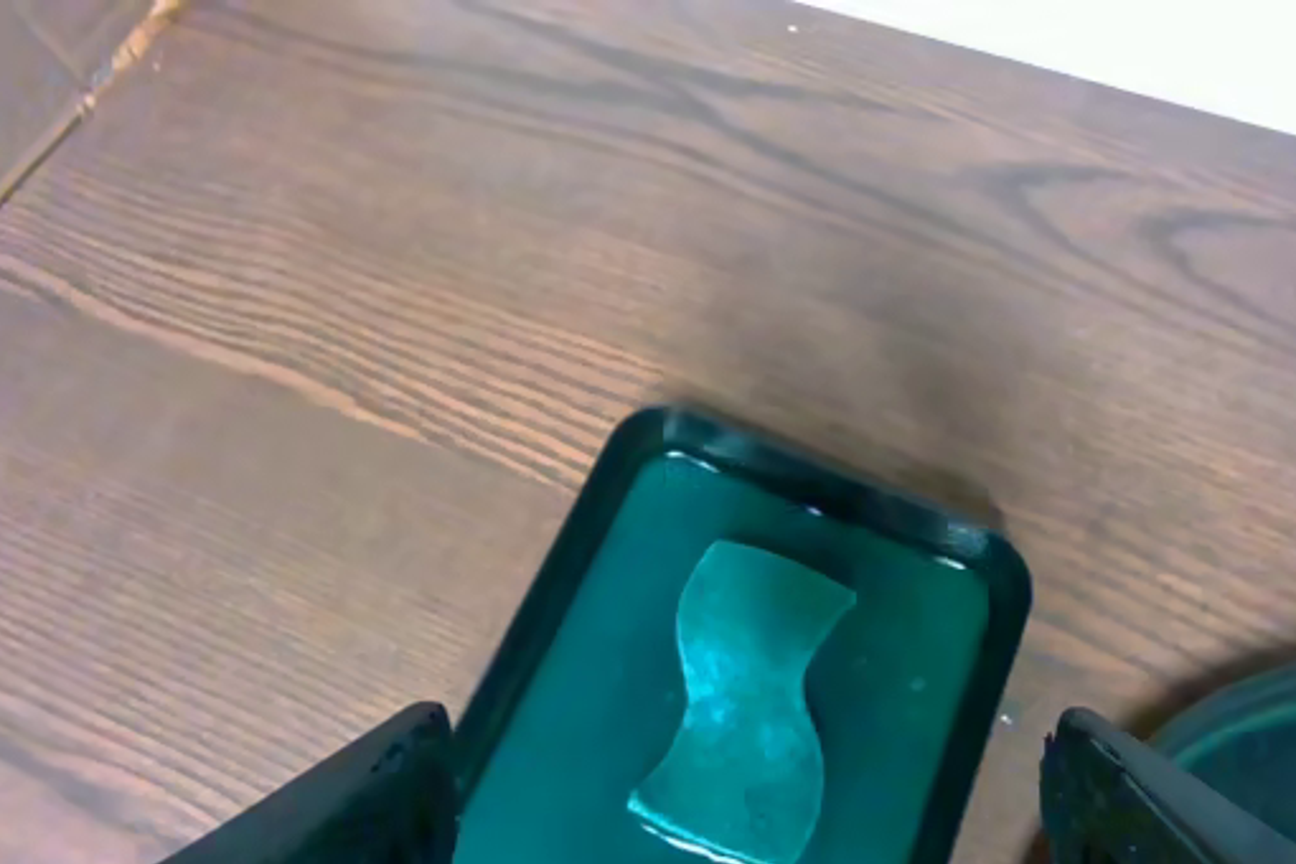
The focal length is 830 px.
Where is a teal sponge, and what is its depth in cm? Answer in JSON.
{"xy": [745, 687], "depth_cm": 32.7}
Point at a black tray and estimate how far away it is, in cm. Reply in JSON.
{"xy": [918, 667], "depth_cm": 35.6}
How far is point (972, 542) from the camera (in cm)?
35.2
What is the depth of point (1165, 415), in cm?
40.6
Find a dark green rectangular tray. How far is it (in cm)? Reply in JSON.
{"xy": [974, 565], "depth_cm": 36.5}
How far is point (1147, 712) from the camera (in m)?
0.351
